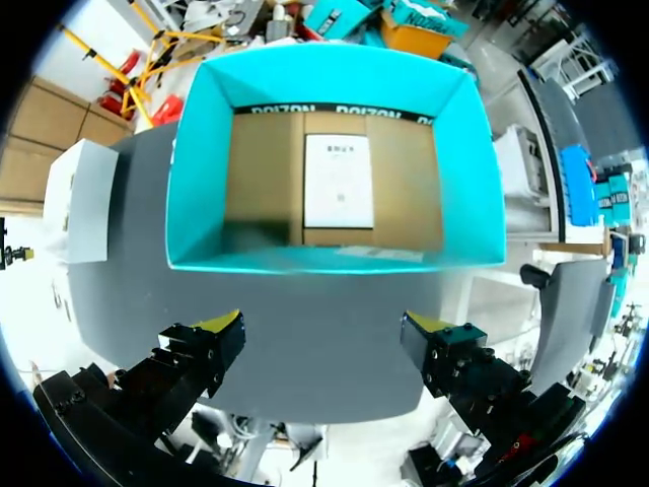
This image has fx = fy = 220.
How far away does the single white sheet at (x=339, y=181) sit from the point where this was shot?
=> About 34.5 centimeters
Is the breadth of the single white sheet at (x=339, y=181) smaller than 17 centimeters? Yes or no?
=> Yes
